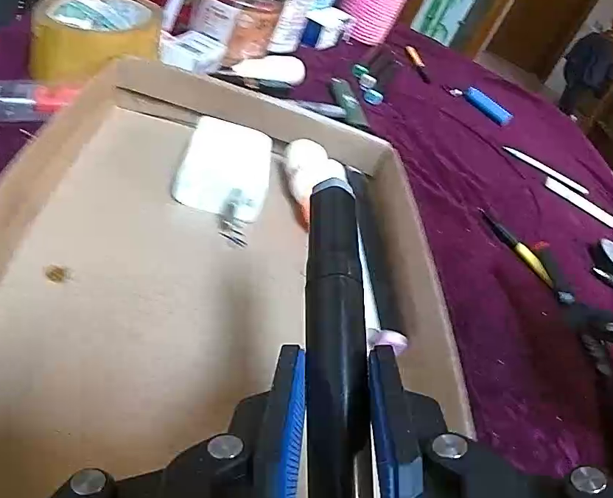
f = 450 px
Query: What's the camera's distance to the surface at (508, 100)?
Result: That's 26.7in.
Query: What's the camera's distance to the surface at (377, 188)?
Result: That's 12.1in.
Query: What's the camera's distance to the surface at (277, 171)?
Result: That's 11.7in.
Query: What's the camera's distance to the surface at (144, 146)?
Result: That's 10.5in.
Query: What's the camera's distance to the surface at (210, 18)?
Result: That's 13.5in.
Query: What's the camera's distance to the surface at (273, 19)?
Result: That's 14.1in.
